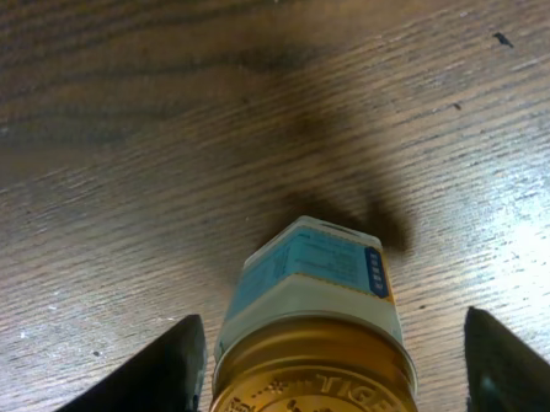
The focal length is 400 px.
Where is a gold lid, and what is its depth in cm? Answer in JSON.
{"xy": [315, 364], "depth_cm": 7.0}
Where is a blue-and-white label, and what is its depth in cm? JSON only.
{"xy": [313, 253], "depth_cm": 9.5}
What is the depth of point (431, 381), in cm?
13.2
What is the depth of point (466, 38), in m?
0.09
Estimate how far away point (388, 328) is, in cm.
8.2
